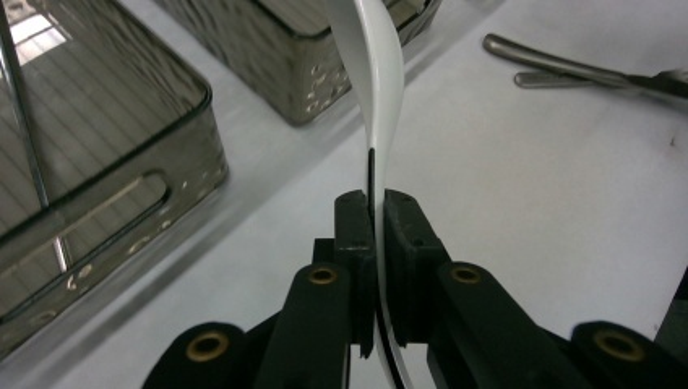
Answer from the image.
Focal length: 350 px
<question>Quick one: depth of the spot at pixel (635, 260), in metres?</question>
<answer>It's about 0.228 metres away.</answer>
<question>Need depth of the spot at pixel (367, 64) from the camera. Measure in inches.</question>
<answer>The camera is 3.4 inches from the spot at pixel (367, 64).</answer>
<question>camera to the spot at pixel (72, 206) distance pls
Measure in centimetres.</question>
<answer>Around 11.8 centimetres.</answer>
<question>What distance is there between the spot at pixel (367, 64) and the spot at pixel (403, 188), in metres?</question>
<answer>Looks like 0.143 metres.</answer>
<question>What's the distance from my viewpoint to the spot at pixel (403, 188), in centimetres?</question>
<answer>The spot at pixel (403, 188) sits about 22.2 centimetres away.</answer>
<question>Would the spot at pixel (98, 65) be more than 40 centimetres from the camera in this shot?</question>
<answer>No.</answer>
